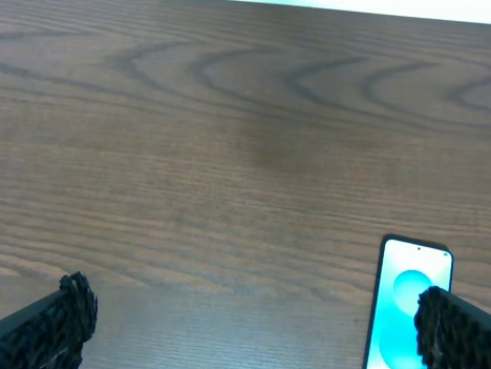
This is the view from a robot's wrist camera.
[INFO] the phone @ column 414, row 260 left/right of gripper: right
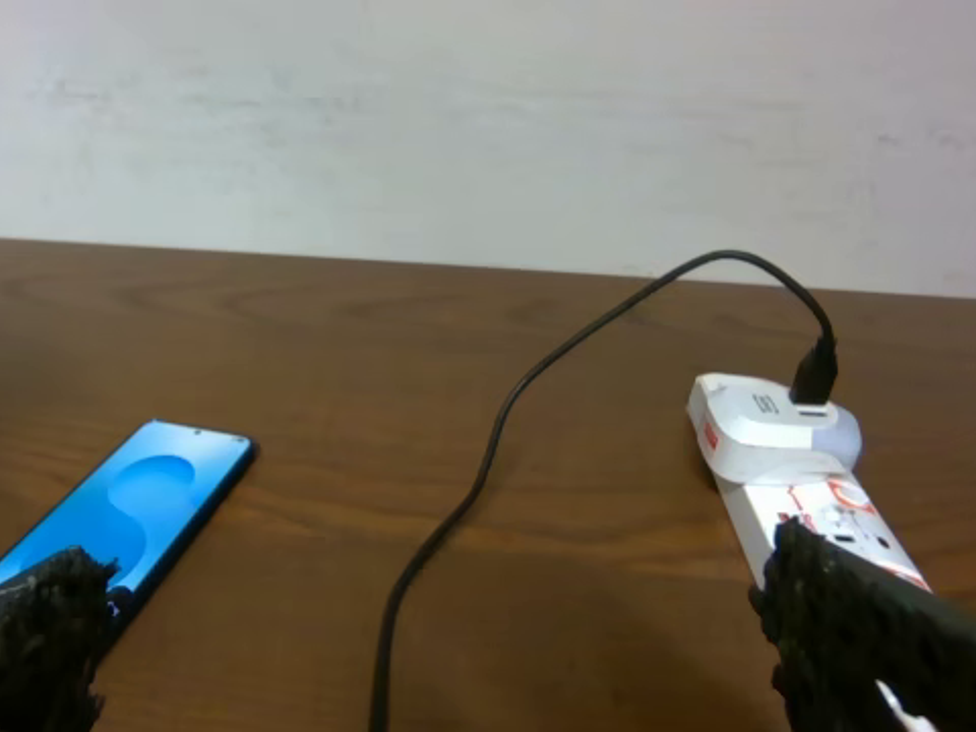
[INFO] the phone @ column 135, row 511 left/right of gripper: left
